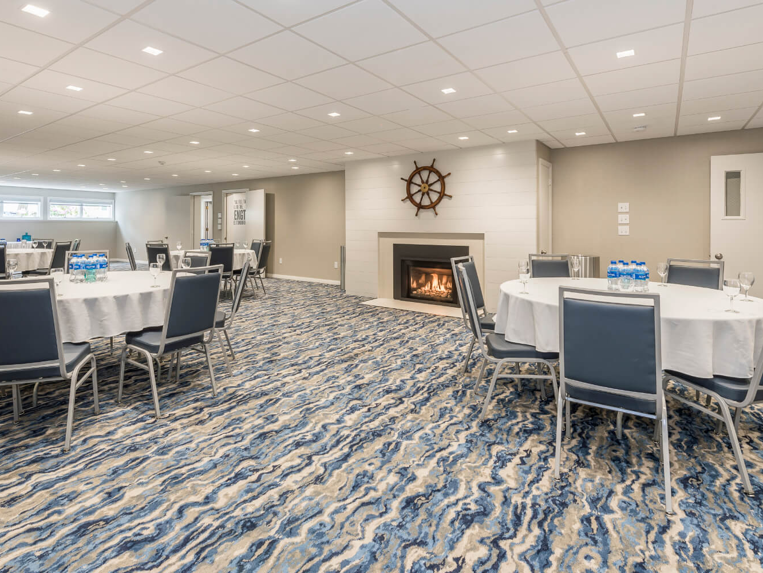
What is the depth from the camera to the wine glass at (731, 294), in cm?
271.7
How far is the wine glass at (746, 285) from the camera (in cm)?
269.3
